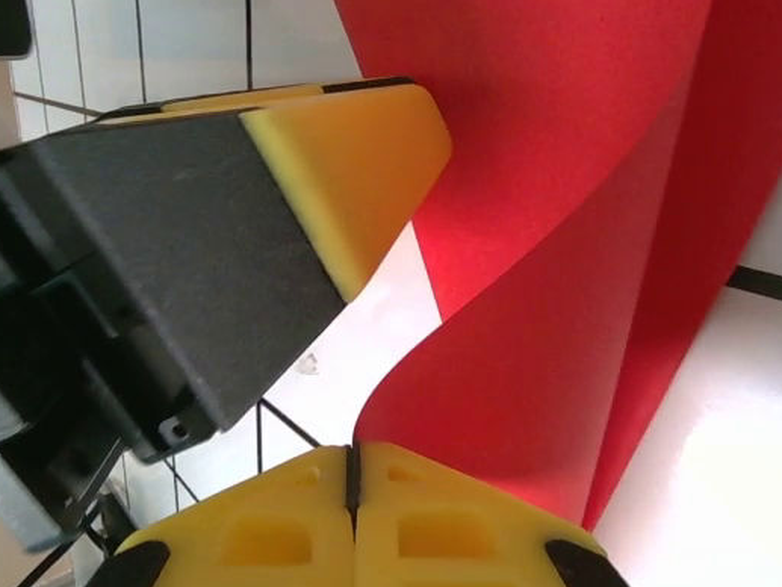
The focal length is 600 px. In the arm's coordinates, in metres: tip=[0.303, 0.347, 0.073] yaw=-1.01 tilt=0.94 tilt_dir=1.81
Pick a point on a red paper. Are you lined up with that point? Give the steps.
Red paper: at (548, 9)
Where the gripper would land if it went straight down: (550, 389)
Error right in the picture ~ -0.005 m
Error up in the picture ~ 0.075 m
Picture right, in the arm's axes = (cos(yaw), sin(yaw)) = (cos(-1.01), sin(-1.01)) = (0.532, -0.847)
Picture up, in the arm's axes = (-sin(yaw), cos(yaw)) = (0.847, 0.532)
Move = error right * picture right + error up * picture up = -0.005 * (0.532, -0.847) + 0.075 * (0.847, 0.532) = (0.061, 0.044) m
Target = tip + move = (0.303, 0.347) + (0.061, 0.044) = (0.364, 0.391) m
Length of the move = sqrt(0.061**2 + 0.044**2) = 0.075 m
Lined up (within 0.02 m)? 0.075 >= 0.02, so no
